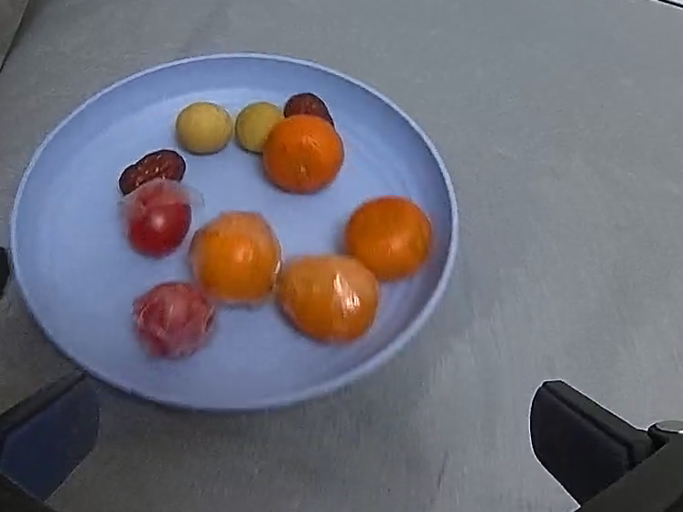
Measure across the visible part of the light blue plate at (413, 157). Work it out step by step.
Real size ≈ 19.5 cm
Edge pixels: (10, 233), (455, 233)
Apparent size = 455 − 10 = 445 px
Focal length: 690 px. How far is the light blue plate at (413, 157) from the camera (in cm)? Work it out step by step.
Depth = focal length × real size ÷ apparent size = 690 × 19.5 ÷ 445 = 30.2 cm
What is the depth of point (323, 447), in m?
0.252
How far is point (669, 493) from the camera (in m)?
0.071
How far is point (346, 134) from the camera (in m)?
0.344
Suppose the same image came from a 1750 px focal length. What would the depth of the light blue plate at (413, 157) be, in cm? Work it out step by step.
Depth = focal length × real size ÷ apparent size = 1750 × 19.5 ÷ 445 = 76.7 cm
